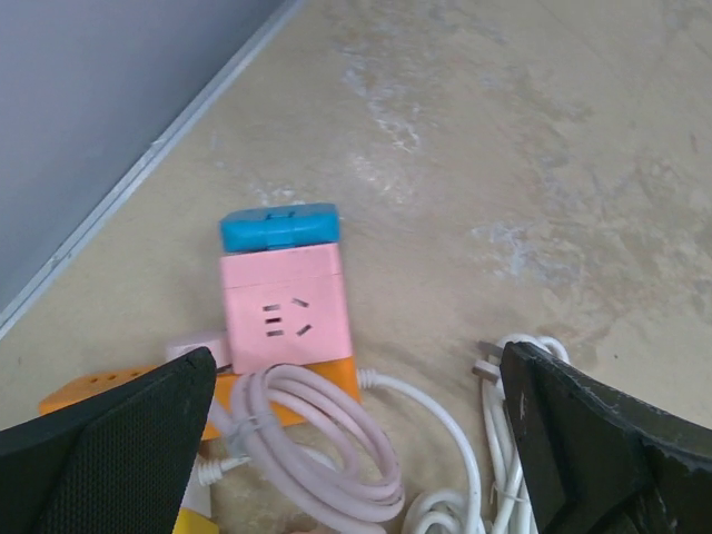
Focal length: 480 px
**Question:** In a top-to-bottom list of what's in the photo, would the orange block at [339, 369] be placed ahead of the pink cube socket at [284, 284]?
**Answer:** no

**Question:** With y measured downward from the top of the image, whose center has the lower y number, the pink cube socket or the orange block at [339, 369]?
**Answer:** the pink cube socket

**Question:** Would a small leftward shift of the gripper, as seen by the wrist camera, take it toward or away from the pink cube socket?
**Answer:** toward

